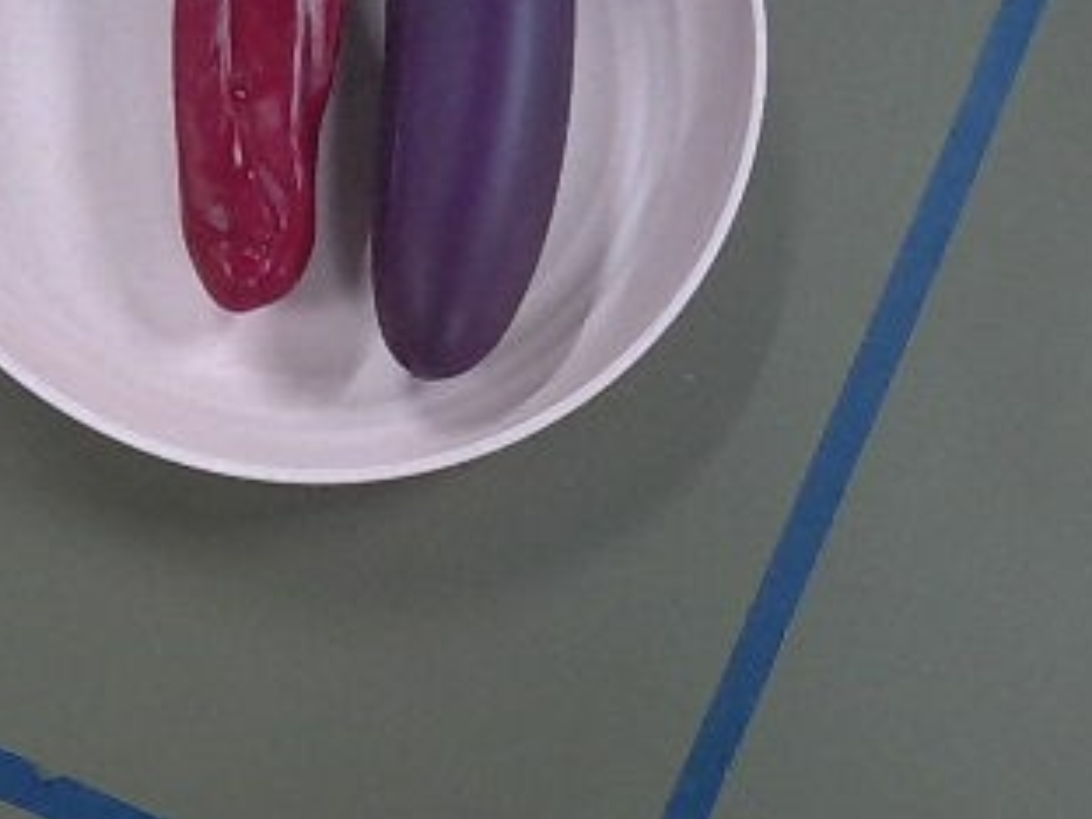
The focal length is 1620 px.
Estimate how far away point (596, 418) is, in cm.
37.4
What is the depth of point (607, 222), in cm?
36.9
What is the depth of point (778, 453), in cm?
37.9
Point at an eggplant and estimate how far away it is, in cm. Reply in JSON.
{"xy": [477, 89], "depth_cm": 32.5}
